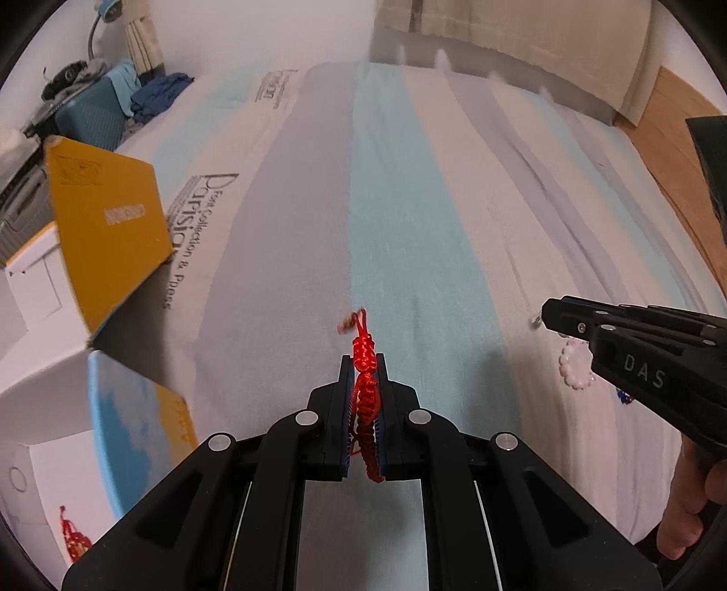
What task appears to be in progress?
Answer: Putting small accessories into a box.
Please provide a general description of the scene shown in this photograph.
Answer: The photograph shows a bed covered with a striped sheet in pale blue, grey and beige, with a black gripper holding a red braided item in the foreground. An open box with orange and blue flaps stands at the left and contains another red item, while a hand and a second black device marked "DAS" appear at the right. A few small items, including a pale beaded loop, lie on the sheet, and assorted belongings are visible in the upper left corner.
Which is the more faraway one, the spot at column 396, row 310 or the spot at column 339, row 456?
Answer: When the spot at column 396, row 310 and the spot at column 339, row 456 are compared by camera distance, the farther is the spot at column 396, row 310.
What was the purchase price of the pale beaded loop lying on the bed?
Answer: The price cannot be determined from the photograph.
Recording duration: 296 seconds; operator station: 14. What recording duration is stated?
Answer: 296 seconds.
The spot at column 507, row 147 — depth?
Answer: Measured from the camera, the spot at column 507, row 147 is 0.492 meters away.
Is the gap between the camera and the striped bed sheet near column 386, row 205 smaller than 0.7 meters? Answer yes or no.
Answer: yes
